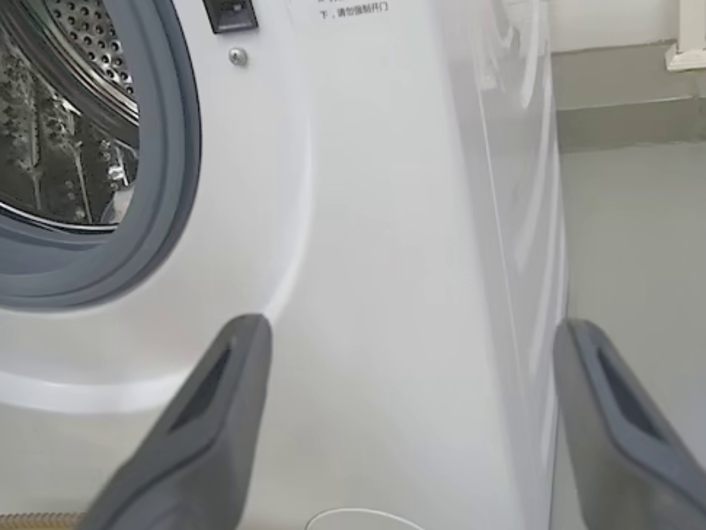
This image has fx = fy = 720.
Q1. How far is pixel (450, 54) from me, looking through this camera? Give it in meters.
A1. 0.284

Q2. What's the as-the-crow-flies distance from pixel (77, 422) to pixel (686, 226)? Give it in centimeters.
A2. 69.8

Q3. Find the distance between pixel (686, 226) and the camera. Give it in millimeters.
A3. 840

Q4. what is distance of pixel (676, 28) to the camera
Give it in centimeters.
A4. 102.4

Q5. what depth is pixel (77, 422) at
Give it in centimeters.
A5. 50.6

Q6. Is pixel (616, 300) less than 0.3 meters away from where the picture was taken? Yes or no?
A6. No

